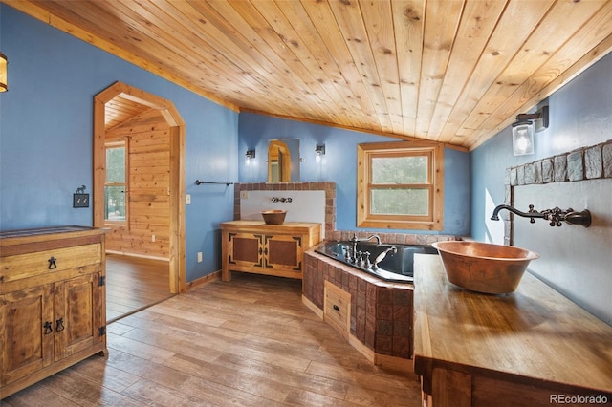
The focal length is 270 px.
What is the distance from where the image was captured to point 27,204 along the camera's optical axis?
1.89 meters

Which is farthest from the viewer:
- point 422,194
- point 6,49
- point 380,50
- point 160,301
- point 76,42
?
point 422,194

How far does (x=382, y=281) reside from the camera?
1.97 m

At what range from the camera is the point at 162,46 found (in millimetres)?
2330

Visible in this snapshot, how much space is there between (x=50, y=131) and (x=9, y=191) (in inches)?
20.3

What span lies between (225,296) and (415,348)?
2.77 m

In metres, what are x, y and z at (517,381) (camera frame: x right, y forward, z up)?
(0.49, 0.62, -0.41)

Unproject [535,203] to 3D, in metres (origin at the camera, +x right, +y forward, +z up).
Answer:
(1.23, 1.45, 0.00)

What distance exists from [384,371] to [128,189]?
5.20 m

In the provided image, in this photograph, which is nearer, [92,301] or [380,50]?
[380,50]

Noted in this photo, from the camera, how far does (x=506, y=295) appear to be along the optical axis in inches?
43.9

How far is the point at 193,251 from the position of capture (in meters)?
3.42

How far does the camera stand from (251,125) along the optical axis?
4195mm

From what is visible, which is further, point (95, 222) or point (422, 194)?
point (422, 194)

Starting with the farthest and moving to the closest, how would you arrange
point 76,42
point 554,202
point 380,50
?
point 76,42 > point 380,50 > point 554,202

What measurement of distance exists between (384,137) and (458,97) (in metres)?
1.76

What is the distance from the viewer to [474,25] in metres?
1.12

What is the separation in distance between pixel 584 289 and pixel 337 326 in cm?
170

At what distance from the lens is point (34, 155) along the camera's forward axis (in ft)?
6.35

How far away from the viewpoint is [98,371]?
1794mm

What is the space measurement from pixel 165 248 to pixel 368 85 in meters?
4.30

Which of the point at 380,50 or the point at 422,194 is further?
the point at 422,194

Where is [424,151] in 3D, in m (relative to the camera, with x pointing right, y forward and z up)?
(1.54, 3.51, 0.68)
